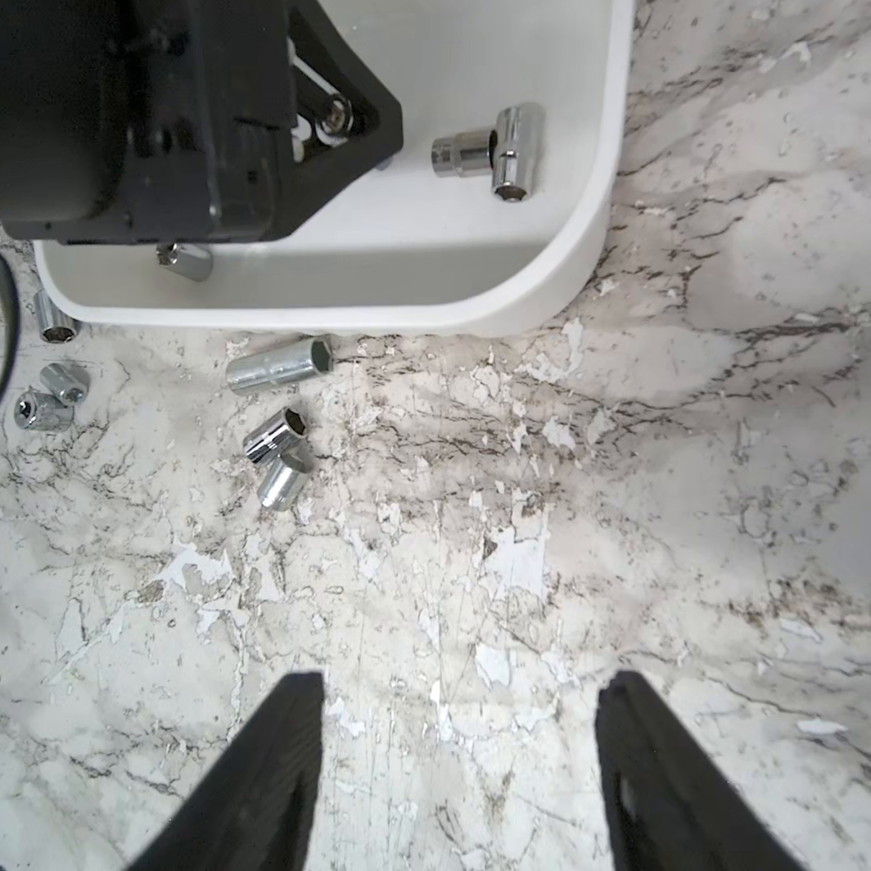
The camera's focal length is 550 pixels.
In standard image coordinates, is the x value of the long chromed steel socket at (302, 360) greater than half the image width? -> no
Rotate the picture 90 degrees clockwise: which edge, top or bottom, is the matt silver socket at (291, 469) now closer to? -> top
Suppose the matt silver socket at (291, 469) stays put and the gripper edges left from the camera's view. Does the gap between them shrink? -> yes
